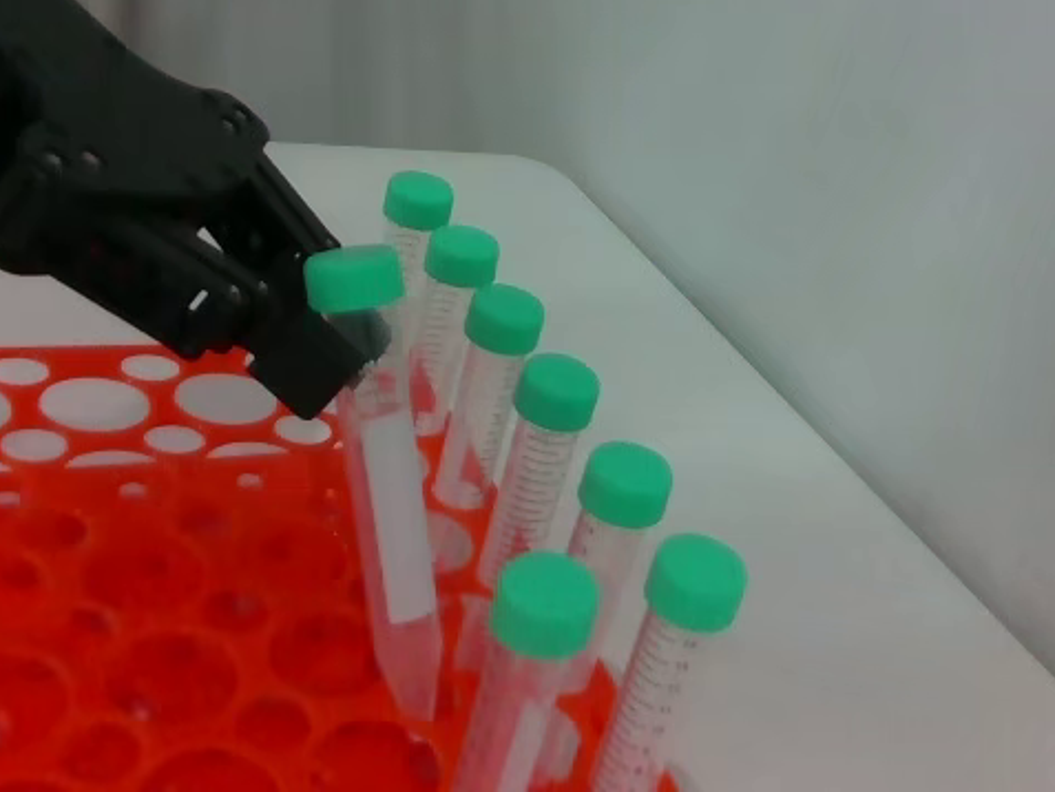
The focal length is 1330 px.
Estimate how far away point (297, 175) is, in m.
0.63
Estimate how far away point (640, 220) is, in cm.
69.7
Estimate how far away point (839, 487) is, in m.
0.53
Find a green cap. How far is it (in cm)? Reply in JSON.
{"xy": [547, 598], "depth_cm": 25.4}
